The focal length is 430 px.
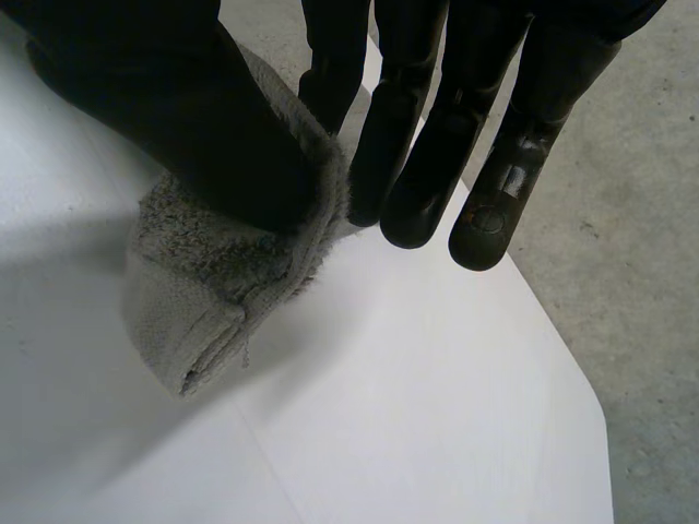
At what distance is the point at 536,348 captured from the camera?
0.485 meters

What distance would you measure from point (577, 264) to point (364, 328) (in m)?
0.467

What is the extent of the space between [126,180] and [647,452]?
0.736 meters

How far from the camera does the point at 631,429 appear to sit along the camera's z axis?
1.983 ft

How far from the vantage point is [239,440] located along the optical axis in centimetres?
15.6

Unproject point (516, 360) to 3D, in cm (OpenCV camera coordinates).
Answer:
(16.4, 9.9, 41.3)

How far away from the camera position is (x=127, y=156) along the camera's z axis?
0.177m

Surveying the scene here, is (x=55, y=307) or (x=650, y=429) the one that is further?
(x=650, y=429)

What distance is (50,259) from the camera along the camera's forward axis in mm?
137

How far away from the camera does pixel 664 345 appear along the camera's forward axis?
1.851 feet

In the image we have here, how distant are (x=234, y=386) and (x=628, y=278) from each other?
22.90 inches

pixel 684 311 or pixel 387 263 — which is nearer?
pixel 387 263

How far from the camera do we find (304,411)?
0.606ft

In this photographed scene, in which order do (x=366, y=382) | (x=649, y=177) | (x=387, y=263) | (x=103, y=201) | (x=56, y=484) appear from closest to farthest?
(x=56, y=484) < (x=103, y=201) < (x=366, y=382) < (x=387, y=263) < (x=649, y=177)

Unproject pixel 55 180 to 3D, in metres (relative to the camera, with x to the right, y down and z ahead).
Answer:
(-0.102, -0.027, 0.150)

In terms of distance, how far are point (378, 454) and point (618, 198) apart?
1.687 ft

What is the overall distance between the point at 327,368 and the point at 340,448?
0.036 meters

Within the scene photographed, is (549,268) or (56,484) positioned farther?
(549,268)

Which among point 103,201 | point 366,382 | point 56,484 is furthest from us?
point 366,382

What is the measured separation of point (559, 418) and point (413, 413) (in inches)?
10.67

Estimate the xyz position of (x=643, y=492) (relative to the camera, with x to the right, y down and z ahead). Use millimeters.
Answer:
(430, 339, 615)

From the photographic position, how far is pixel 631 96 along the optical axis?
1.717 feet

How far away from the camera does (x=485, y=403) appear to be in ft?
1.042
